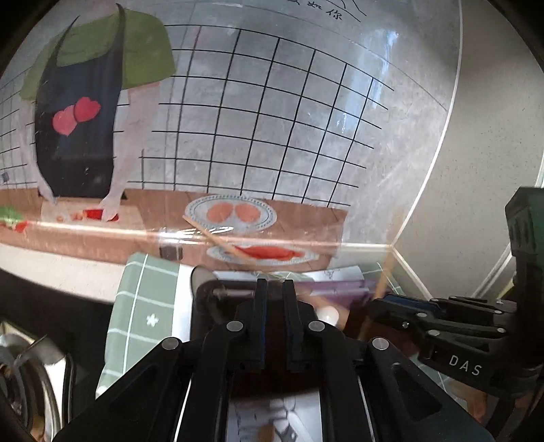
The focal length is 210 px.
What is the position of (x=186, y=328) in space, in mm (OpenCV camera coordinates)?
(-99, 114, 207)

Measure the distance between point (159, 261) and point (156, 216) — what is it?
6.3 cm

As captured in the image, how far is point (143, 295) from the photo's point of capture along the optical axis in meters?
0.21

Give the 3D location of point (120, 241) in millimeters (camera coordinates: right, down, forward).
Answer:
(-211, 17, 232)

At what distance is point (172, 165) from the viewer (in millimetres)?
208

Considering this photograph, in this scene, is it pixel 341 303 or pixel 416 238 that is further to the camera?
pixel 416 238

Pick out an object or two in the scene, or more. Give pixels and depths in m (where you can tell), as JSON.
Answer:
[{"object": "metal pot", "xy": [27, 374]}, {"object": "metal spoon", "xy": [204, 276]}, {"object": "white ball", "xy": [328, 313], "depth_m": 0.161}, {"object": "green checked cloth", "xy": [142, 306], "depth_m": 0.197}, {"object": "glossy cartoon wall sticker", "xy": [238, 136], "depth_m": 0.207}, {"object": "chopstick", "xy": [381, 288]}]

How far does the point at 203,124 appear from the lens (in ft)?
0.62

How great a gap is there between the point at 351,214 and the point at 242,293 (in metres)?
0.22

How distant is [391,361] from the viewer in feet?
0.17

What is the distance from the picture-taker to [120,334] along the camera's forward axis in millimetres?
157

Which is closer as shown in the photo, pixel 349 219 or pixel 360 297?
pixel 360 297

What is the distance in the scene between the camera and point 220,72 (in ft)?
0.53

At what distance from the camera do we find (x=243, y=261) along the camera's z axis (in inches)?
11.48

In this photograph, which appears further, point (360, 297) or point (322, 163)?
point (322, 163)

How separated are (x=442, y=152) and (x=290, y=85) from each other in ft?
0.94

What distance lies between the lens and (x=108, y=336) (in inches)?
5.82

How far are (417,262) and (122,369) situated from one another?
1.501ft
